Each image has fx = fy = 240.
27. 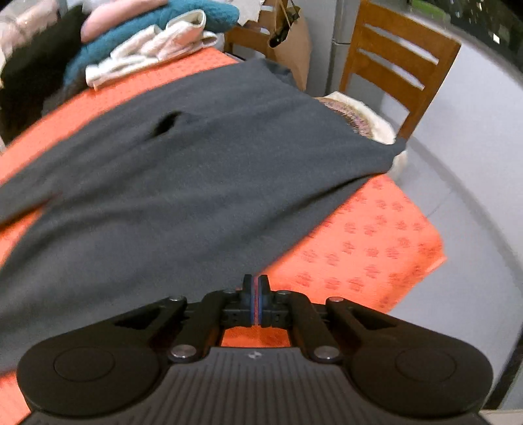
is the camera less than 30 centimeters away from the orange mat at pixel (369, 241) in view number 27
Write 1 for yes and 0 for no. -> 1
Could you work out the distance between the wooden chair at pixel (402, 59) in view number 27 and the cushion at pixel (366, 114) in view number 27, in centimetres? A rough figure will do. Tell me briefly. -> It's about 28 centimeters.
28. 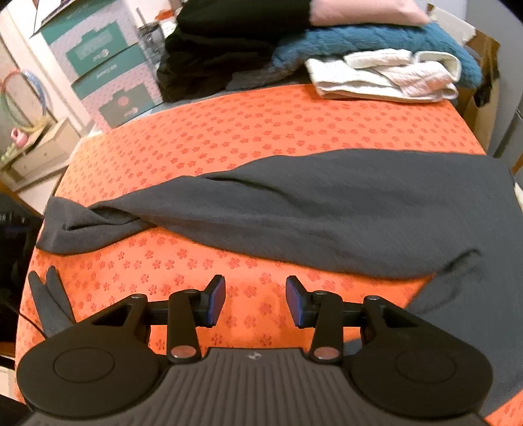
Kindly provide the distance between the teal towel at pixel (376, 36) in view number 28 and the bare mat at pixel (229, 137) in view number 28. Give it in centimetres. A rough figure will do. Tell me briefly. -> About 29 centimeters, straight-line.
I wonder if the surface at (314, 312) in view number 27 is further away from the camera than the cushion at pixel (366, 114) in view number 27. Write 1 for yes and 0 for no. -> 0
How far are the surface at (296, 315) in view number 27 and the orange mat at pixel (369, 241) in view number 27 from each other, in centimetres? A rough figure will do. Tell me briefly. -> I'd say 14 centimeters.
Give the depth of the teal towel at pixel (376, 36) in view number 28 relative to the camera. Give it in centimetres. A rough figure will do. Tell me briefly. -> That's 26 centimeters.
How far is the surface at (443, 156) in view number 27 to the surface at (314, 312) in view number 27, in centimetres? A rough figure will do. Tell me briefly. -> Looks like 153 centimeters.
